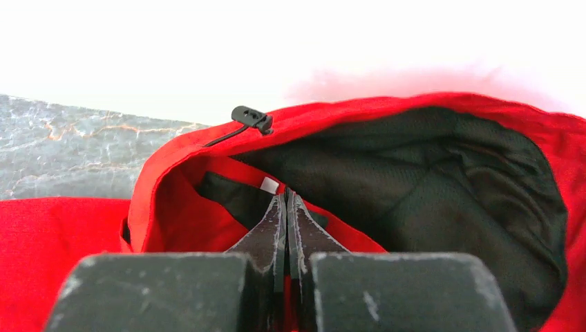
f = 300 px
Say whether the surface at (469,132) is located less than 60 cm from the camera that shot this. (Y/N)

Y

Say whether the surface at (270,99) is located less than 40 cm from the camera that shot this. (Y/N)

Y

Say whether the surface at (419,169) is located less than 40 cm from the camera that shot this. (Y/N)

Y

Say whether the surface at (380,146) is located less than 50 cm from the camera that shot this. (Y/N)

Y

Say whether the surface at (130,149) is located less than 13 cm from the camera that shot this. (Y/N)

N

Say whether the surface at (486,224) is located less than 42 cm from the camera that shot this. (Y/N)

Y

